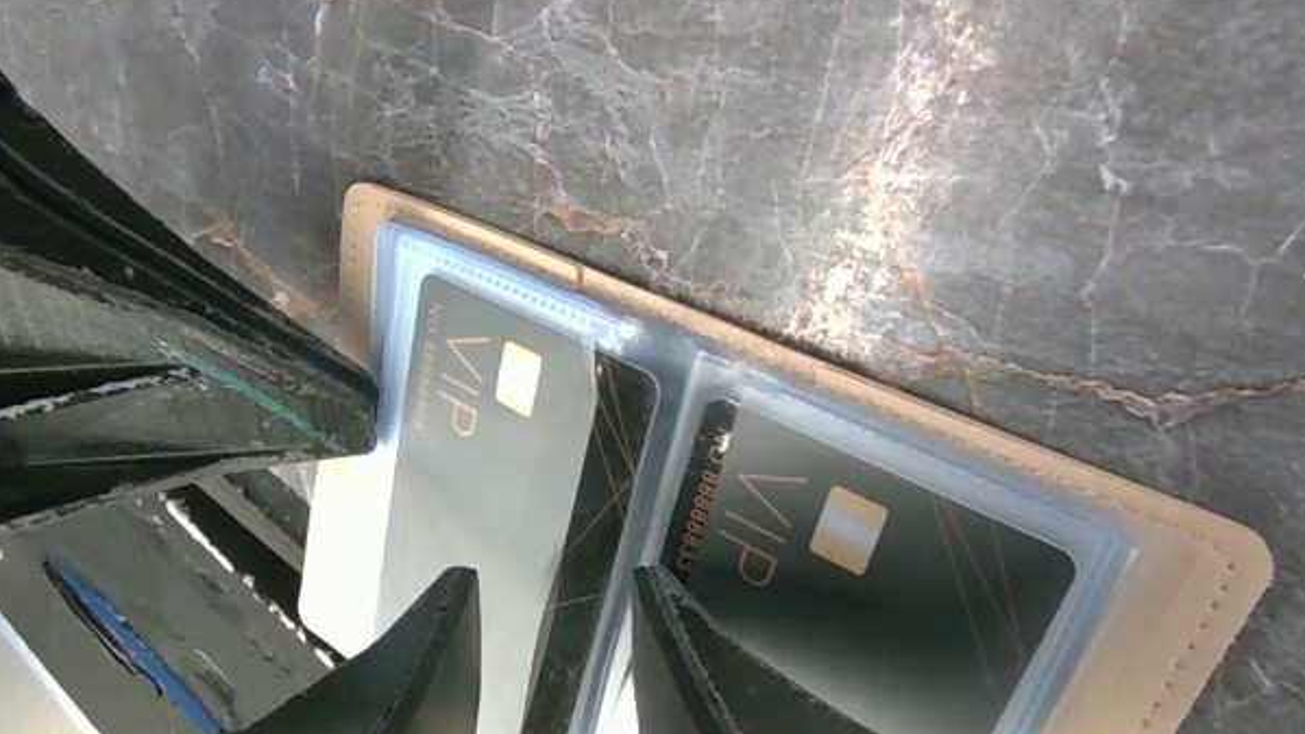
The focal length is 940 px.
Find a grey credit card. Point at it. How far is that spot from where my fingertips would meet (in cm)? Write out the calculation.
Where the fingertips would meet: at (556, 586), depth ≈ 14.9 cm
Grey credit card: at (872, 584), depth ≈ 13.1 cm
Ahead = object depth − fingertip depth = 13.1 − 14.9 = -1.8 cm
Right of the fingertips ≈ 4.4 cm
Down from the fingertips ≈ -0.2 cm
Distance = √(ahead² + right² + down²) = √((-1.8)² + 4.4² + (-0.2)²) = 4.8 cm
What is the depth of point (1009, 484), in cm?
11.9
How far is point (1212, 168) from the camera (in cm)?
10.2
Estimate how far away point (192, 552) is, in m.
0.263
